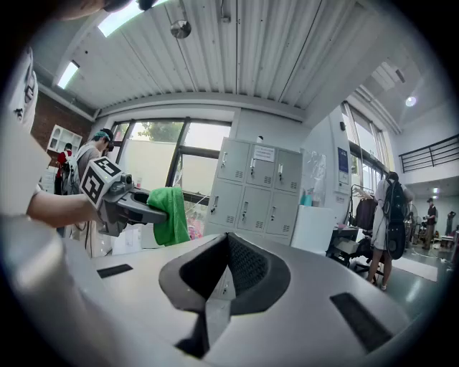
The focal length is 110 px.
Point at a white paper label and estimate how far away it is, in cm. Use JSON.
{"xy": [265, 153], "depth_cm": 110.4}
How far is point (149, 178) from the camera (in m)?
1.908
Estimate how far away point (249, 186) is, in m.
1.072
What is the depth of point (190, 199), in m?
1.844
